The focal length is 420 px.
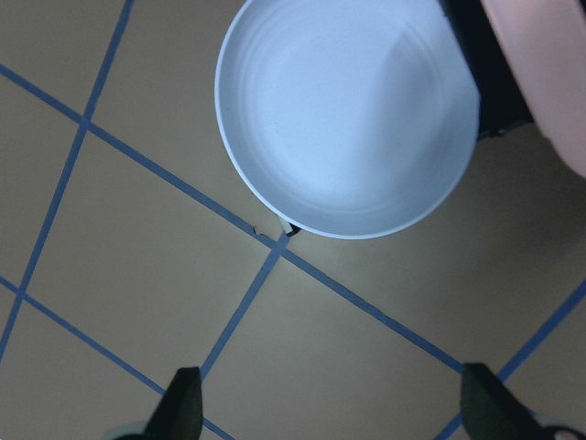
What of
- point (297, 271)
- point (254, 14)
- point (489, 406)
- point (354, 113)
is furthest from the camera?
point (297, 271)

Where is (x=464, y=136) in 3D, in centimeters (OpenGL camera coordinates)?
(12.2, 6.2, -30.6)

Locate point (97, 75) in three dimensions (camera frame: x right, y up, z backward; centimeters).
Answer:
(-19.5, 14.4, -41.8)

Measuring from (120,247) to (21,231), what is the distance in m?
0.128

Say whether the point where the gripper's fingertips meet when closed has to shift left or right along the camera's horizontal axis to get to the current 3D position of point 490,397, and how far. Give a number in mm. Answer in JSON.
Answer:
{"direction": "right", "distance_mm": 44}

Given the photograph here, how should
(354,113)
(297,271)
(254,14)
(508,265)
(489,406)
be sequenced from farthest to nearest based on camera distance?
(297,271) → (508,265) → (354,113) → (254,14) → (489,406)

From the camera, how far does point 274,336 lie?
448mm

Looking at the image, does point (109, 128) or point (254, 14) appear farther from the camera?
point (109, 128)

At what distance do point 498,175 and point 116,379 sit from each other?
1.552ft

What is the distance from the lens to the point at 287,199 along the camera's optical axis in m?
0.323

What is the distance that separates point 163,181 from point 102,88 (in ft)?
0.355

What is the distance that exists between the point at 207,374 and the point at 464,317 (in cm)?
28.3

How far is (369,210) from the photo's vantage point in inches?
13.17

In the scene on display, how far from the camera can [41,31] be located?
0.420m

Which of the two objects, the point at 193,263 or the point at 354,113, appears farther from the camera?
the point at 193,263

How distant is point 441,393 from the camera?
0.423 m

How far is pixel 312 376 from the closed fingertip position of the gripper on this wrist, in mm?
309

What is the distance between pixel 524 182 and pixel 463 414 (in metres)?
0.272

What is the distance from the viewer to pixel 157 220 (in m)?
0.444

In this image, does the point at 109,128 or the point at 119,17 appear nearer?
the point at 119,17

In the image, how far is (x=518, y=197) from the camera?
36.2cm

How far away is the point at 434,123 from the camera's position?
0.326m

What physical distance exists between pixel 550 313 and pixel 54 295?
20.73 inches

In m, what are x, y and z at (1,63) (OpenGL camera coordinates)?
(-0.305, 0.164, -0.438)

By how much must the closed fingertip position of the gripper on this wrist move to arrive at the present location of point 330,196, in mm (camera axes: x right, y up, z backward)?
(16, 78, -183)

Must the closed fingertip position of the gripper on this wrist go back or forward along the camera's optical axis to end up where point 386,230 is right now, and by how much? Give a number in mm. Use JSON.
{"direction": "forward", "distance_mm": 153}

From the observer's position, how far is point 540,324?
384 millimetres
